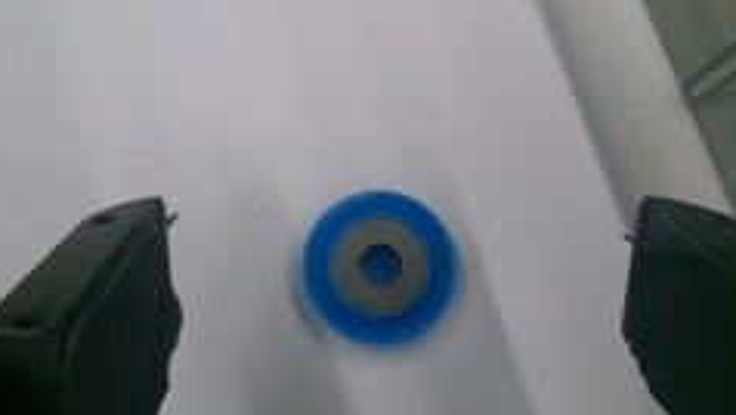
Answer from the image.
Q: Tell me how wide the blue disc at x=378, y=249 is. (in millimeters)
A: roughly 28mm
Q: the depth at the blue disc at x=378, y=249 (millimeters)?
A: roughly 127mm
